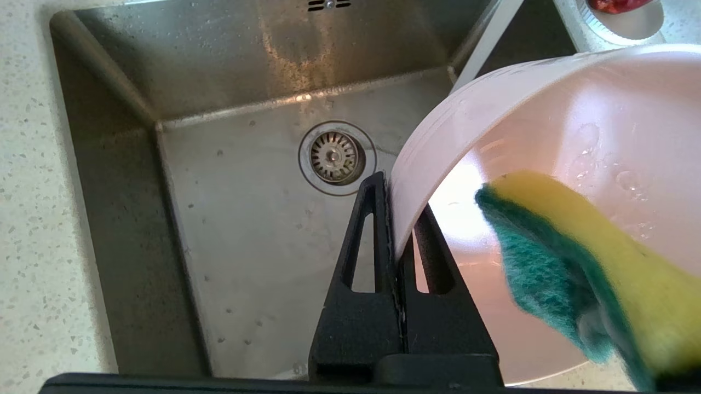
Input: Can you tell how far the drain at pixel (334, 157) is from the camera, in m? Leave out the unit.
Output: 0.538
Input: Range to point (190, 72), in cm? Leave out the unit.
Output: 42.0
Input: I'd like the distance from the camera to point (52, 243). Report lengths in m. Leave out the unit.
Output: 0.243
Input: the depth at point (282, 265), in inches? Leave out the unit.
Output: 19.3
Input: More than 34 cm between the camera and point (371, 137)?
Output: Yes.
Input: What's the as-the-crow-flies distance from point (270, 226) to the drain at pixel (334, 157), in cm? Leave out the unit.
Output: 14.0
